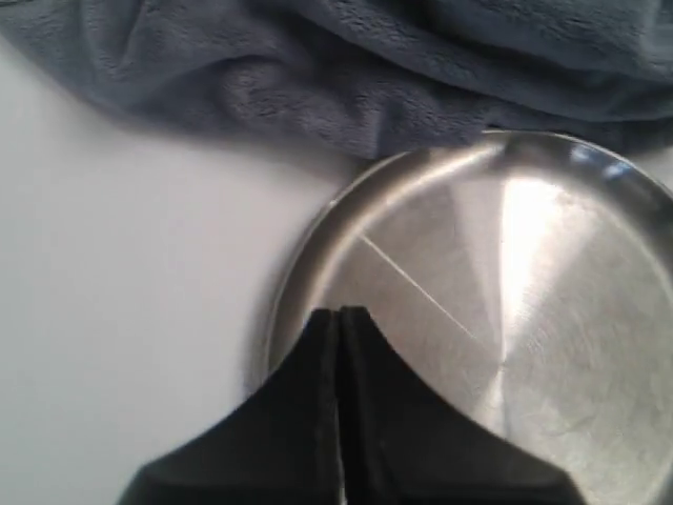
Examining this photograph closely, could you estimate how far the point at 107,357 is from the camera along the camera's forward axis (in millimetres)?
270

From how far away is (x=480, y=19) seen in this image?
0.239 meters

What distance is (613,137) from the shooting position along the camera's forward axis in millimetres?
299

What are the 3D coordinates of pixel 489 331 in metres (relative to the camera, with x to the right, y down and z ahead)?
(0.084, 0.055, 0.281)

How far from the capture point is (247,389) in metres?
0.272

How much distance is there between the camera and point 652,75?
235 mm

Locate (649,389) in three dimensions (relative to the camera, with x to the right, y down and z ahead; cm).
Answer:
(17.0, 8.7, 28.2)

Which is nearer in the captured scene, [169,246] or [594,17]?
[594,17]

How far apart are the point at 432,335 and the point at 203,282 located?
127 millimetres

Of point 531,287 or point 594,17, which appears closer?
point 594,17

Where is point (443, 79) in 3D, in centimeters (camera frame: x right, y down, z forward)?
(5.4, -7.5, 26.0)

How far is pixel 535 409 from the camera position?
0.276 meters

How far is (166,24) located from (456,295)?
201 mm

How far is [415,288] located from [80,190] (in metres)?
0.190

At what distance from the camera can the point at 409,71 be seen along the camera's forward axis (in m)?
0.266

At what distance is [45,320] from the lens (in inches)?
10.66

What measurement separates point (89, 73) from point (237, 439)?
0.262 meters

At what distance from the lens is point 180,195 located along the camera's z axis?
11.26 inches

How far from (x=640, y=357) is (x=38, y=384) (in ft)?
1.042

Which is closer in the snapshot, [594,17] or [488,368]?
[594,17]

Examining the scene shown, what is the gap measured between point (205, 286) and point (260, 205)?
0.174ft
